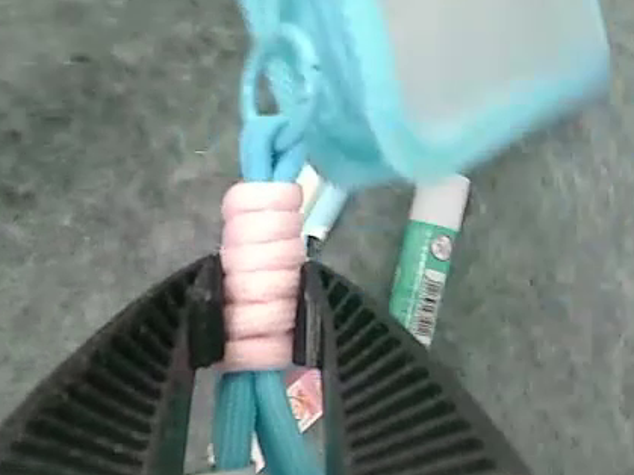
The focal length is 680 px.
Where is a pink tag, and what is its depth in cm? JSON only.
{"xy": [262, 223], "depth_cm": 13.5}
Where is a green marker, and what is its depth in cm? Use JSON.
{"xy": [425, 259], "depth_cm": 27.8}
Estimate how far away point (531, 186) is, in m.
0.303
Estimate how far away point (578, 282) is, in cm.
29.8
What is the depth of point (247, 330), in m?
0.128
